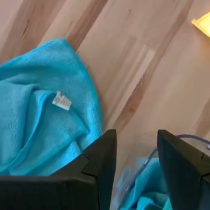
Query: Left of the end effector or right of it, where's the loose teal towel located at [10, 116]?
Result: left
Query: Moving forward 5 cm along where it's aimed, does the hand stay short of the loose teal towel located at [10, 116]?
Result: yes
